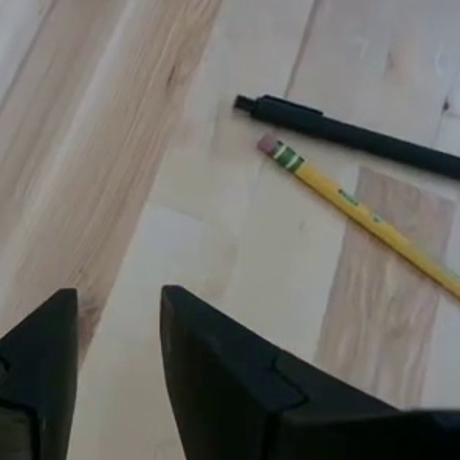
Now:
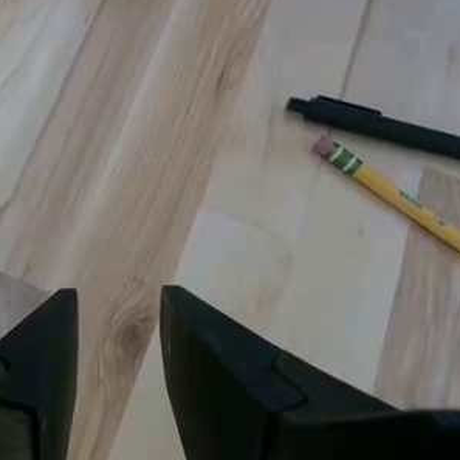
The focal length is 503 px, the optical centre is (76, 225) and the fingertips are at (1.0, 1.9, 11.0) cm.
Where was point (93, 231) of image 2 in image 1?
[41, 223]
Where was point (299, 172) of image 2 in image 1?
[244, 168]
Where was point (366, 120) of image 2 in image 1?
[308, 119]
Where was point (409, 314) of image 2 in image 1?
[344, 307]
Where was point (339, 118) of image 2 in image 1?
[284, 117]
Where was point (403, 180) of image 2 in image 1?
[342, 178]
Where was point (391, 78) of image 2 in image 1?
[334, 81]
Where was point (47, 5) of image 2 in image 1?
out of view
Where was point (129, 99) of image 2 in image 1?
[80, 93]
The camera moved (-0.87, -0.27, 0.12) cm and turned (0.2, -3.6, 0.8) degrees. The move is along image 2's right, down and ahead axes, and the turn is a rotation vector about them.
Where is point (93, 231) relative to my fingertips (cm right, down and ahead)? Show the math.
Same point in image 1: (41, 223)
Lens distortion: small
Corrected for the turn = (41, 223) rotated by (-0.2, 3.6, -0.8) degrees = (73, 225)
Parallax in x = 73 - 93 = -20 px
Pixels from centre = 73 - 76 = -3 px
Depth = (focal length * move right - pixels from centre * move ahead) / parallax = (503 * (-0.87) - (-3) * 0.12) / (-20) = (-437.61 - (-0.36)) / (-20) = -437.25 / (-20) = 21.9 cm
Right of the camera = (x - centre x) * depth / focal length = (93 - 76) * 21.9 / 503 = 0.7 cm
Down from the camera = (y - centre y) * depth / focal length = (231 - 225) * 21.9 / 503 = 0.3 cm
Offset = (right, down, depth) - fingertips = (0.7, 0.3, 21.9) - (1.0, 1.9, 11.0) = (-0.3, -1.6, 10.9) cm
Is that point where the fingertips would close? no
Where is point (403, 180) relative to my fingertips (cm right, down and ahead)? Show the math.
Same point in image 1: (342, 178)
Lens distortion: small, but the point shifts too little to triangulate reliably
Depth ≈ 21.9 cm
Right of the camera ≈ 14.4 cm
Down from the camera ≈ -2.0 cm
Offset = (right, down, depth) - fingertips = (14.4, -2.0, 21.9) - (1.0, 1.9, 11.0) = (13.4, -3.9, 10.9) cm
Is that point where the fingertips would close? no
